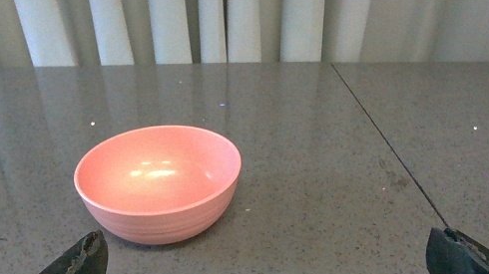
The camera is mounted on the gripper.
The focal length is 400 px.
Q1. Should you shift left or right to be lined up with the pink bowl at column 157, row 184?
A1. left

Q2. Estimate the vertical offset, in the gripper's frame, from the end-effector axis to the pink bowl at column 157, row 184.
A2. down: 0.149m

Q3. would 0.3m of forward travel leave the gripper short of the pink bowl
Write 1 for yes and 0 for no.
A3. 0

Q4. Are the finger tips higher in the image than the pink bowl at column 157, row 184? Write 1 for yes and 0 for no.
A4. 0

